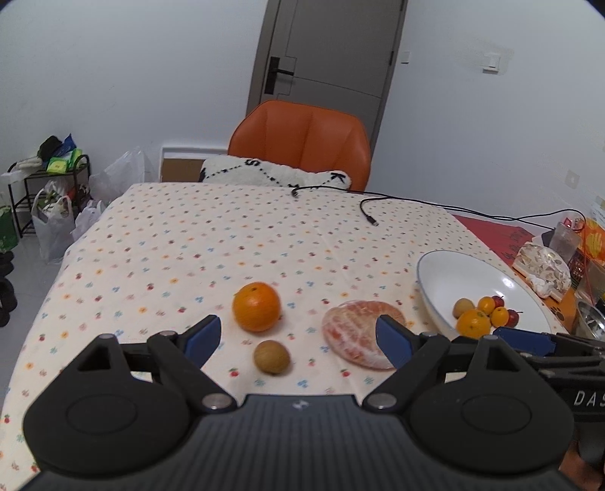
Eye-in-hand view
Which is more close to camera, the spot at x=204, y=390 or the spot at x=338, y=179?
Answer:
spot at x=204, y=390
What's the camera depth reading for the spot at x=232, y=288 (millimetres)?
Answer:
274
How far is the spot at x=381, y=222 to the spot at x=171, y=125 (millimetres)?
Answer:
1486
